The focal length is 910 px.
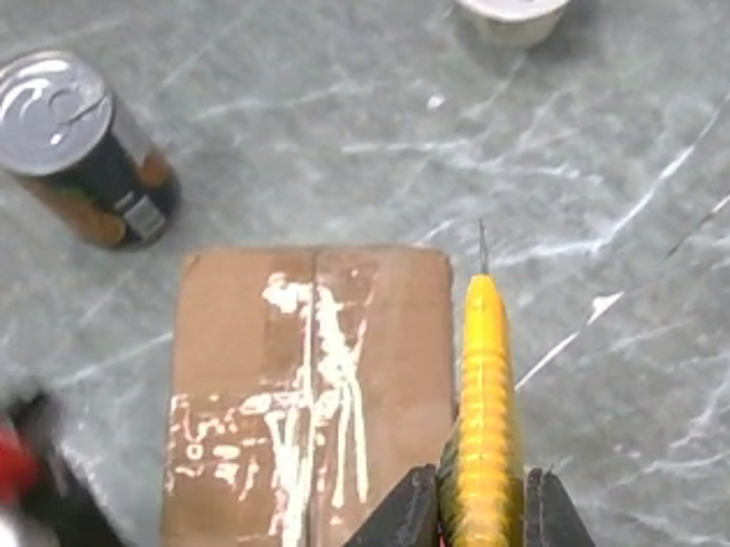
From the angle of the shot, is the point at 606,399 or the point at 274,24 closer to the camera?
the point at 606,399

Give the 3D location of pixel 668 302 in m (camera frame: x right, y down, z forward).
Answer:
(0.188, 0.017, 0.548)

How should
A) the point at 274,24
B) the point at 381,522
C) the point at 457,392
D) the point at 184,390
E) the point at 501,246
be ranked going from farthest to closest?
the point at 274,24 → the point at 501,246 → the point at 457,392 → the point at 184,390 → the point at 381,522

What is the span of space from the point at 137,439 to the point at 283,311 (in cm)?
26.3

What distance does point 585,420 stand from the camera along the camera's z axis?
53.0 cm

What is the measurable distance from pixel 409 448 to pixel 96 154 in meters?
0.281

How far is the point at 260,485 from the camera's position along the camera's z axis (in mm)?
321

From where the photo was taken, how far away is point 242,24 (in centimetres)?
66.2

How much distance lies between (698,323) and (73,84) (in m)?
0.381

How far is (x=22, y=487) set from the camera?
0.911 feet

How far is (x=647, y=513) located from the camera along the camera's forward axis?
1.657 feet

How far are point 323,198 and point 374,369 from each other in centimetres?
28.8

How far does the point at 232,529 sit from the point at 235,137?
1.189 feet

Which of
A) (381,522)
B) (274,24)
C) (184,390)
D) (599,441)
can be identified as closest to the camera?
(381,522)

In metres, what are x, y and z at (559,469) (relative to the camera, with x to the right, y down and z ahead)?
(0.114, 0.115, 0.522)

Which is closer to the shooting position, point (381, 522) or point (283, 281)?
point (381, 522)

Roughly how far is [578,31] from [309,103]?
187 millimetres

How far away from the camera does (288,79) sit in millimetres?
642

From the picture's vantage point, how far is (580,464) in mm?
521

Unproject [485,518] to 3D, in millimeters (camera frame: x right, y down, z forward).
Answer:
(17, 34, 125)

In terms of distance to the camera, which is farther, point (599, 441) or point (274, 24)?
point (274, 24)

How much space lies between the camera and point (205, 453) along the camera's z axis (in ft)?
1.079

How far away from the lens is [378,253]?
1.146ft
